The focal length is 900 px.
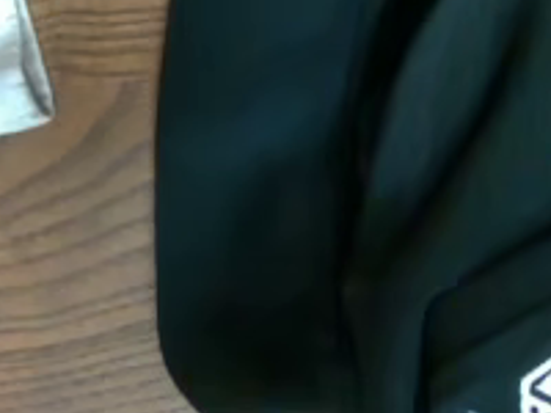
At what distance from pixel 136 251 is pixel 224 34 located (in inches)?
2.90

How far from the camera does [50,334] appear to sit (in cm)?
29.2

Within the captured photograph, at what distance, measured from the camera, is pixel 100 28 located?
26.5 cm

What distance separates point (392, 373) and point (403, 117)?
0.072 m

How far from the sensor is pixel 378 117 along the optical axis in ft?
0.835

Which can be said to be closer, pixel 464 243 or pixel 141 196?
pixel 464 243

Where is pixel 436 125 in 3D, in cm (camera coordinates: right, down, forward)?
(4.6, -2.3, 25.1)

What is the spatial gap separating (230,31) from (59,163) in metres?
0.067

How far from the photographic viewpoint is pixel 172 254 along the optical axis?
0.912 feet

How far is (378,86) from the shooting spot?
256 millimetres

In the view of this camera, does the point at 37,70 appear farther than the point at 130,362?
No

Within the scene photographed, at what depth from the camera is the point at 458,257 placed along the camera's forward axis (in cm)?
24.9

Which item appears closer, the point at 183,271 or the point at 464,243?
the point at 464,243

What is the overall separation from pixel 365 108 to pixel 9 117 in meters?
0.104

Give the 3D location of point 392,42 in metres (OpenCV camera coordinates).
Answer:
(0.034, -0.047, 0.253)

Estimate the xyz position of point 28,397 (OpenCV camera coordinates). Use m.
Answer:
(-0.079, 0.062, 0.298)

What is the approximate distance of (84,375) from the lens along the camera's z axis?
295 mm

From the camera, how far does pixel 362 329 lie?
261 millimetres

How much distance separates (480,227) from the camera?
0.249 m

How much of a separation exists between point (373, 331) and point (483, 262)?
37mm

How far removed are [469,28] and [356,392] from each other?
0.116m
